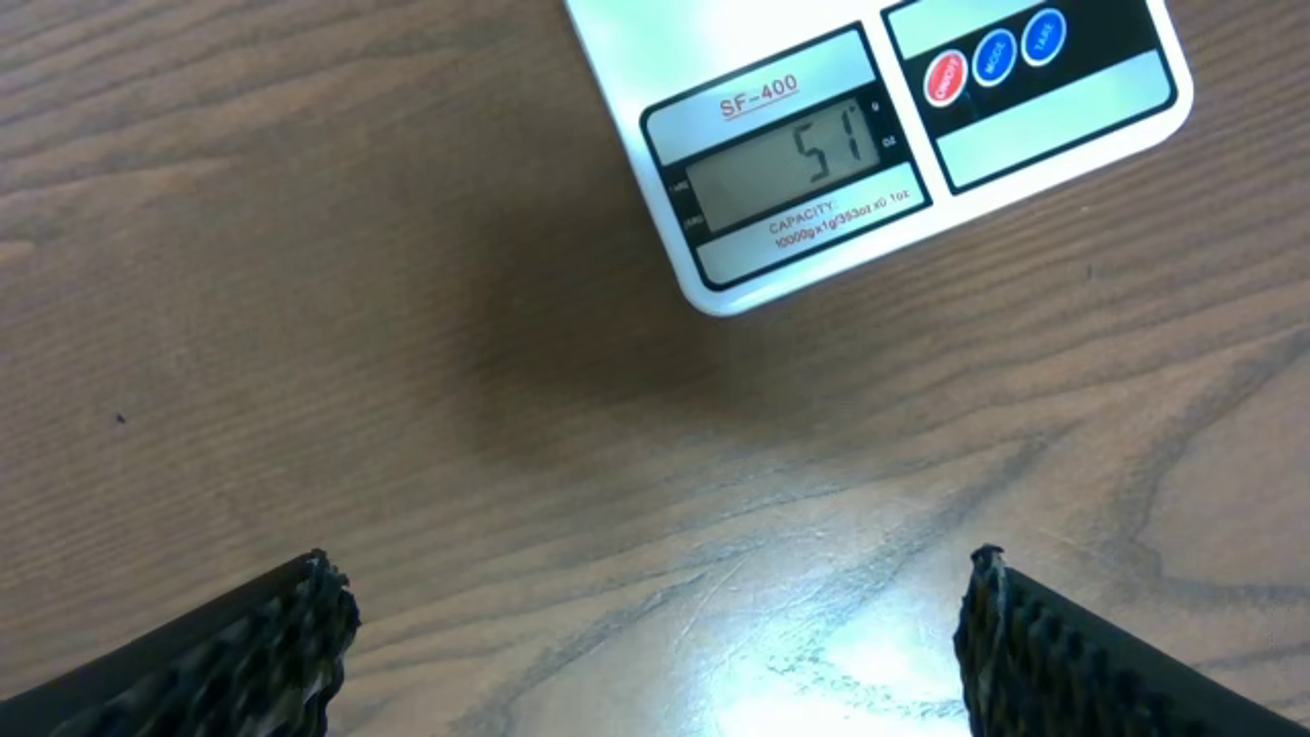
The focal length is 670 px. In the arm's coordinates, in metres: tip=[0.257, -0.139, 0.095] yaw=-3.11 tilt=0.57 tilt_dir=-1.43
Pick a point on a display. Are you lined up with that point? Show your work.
Display: pixel (811, 152)
Where the gripper would land: (676, 520)
Error right in the picture: about 0.037 m
Error up in the picture: about 0.103 m
Picture right, in the arm's axes = (cos(yaw), sin(yaw)) = (cos(-3.11), sin(-3.11)) = (-1.000, -0.032)
Picture up, in the arm's axes = (-sin(yaw), cos(yaw)) = (0.032, -1.000)
Move = error right * picture right + error up * picture up = 0.037 * (-1.000, -0.032) + 0.103 * (0.032, -1.000) = (-0.034, -0.104) m
Target = tip + move = (0.257, -0.139) + (-0.034, -0.104) = (0.223, -0.243) m
Distance to move = sqrt((-0.034)^2 + (-0.104)^2) = 0.109 m
Lined up (within 0.02 m)? 0.109 >= 0.02, so no
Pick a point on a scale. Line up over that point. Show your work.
Scale: pixel (840, 123)
Where the gripper would land: (676, 520)
Error right in the picture: about 0.046 m
Error up in the picture: about 0.111 m
Picture right, in the arm's axes = (cos(yaw), sin(yaw)) = (cos(-3.11), sin(-3.11)) = (-1.000, -0.032)
Picture up, in the arm's axes = (-sin(yaw), cos(yaw)) = (0.032, -1.000)
Move = error right * picture right + error up * picture up = 0.046 * (-1.000, -0.032) + 0.111 * (0.032, -1.000) = (-0.042, -0.112) m
Target = tip + move = (0.257, -0.139) + (-0.042, -0.112) = (0.215, -0.251) m
Distance to move = sqrt((-0.042)^2 + (-0.112)^2) = 0.120 m
Lined up before moving (within 0.02 m)? 0.120 >= 0.02, so no
